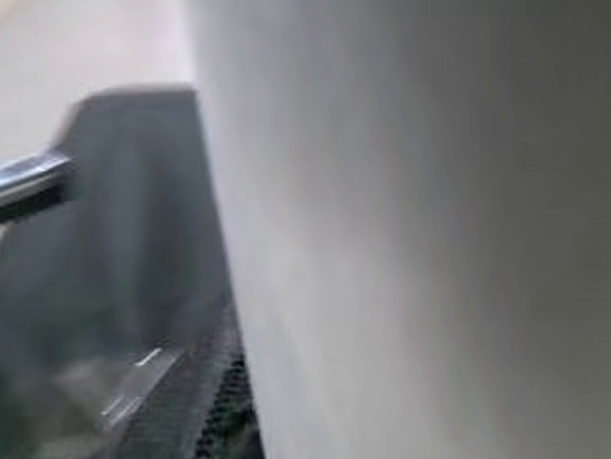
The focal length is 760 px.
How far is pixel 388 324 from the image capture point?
52 millimetres

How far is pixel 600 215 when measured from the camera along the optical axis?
4.3 centimetres

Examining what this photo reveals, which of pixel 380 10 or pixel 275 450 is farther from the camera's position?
pixel 275 450

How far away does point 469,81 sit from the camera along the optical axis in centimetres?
4.1

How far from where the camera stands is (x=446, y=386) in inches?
2.09

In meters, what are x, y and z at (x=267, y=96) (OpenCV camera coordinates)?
(-0.002, -0.008, 0.049)

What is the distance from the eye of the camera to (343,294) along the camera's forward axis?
5.3cm

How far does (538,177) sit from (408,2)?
12mm

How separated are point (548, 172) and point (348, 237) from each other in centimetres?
1.4

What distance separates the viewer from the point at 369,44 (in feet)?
0.138

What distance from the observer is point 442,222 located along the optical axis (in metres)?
0.046

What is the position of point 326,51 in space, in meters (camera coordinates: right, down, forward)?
(0.001, -0.010, 0.044)

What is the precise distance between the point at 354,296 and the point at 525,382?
13 mm

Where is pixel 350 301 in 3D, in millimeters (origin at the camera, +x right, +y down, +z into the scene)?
(3, 5, 53)

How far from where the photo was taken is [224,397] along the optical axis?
0.228 feet

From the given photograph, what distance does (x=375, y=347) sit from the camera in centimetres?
5.4

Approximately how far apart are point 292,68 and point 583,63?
1.7 centimetres
